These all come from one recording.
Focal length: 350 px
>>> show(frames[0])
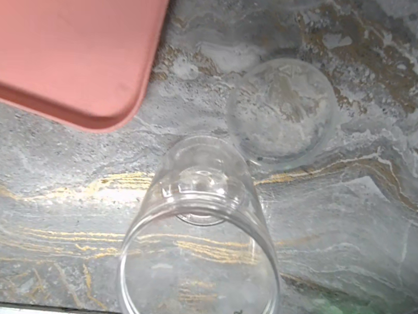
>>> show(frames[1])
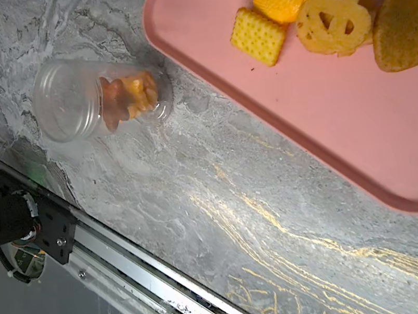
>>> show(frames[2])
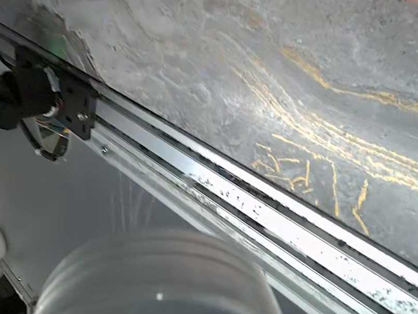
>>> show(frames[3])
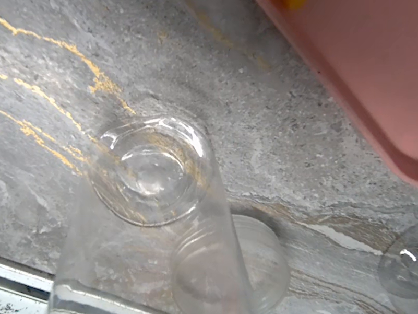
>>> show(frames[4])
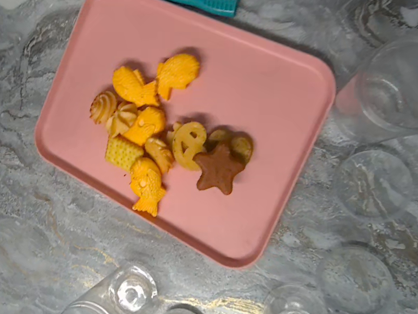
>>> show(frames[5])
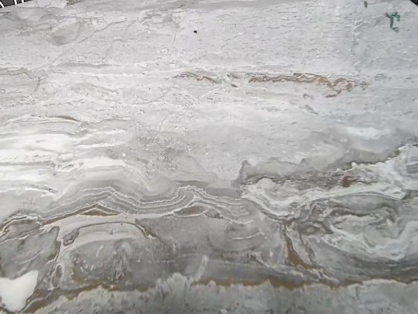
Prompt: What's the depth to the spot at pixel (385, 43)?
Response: 269 mm

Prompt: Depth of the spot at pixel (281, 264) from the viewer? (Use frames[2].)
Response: 331 mm

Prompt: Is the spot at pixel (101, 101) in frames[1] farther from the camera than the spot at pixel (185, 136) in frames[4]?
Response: No

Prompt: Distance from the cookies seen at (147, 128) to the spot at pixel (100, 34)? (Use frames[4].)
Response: 133 mm

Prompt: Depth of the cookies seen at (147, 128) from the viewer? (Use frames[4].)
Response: 385 mm

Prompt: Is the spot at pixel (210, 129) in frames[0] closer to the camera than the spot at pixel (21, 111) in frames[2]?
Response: Yes

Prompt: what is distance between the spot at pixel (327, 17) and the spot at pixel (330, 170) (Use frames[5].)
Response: 148 mm

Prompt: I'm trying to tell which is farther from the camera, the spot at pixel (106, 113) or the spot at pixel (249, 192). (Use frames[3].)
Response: The spot at pixel (249, 192)

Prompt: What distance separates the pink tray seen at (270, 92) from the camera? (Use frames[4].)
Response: 385 mm

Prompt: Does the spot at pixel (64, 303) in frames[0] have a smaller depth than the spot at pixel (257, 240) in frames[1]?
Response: Yes

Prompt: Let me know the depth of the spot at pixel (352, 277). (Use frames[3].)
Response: 227 mm

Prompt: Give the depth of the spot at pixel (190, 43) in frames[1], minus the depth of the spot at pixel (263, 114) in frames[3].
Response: 180 mm

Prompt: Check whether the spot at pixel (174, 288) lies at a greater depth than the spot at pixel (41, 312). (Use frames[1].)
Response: No

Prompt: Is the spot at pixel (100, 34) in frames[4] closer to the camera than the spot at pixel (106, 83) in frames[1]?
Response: No

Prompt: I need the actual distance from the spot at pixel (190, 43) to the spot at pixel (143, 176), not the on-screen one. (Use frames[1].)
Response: 147 mm

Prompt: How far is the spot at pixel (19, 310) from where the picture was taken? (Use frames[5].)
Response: 154 mm

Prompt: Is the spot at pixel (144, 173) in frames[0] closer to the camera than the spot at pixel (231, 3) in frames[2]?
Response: Yes

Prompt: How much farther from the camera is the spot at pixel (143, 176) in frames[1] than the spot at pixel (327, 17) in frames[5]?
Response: 104 mm

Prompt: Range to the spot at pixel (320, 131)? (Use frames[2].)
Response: 285 mm

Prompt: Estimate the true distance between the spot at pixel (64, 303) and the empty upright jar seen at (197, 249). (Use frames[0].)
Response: 120 mm

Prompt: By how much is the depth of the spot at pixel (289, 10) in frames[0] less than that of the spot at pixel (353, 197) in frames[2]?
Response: 63 mm

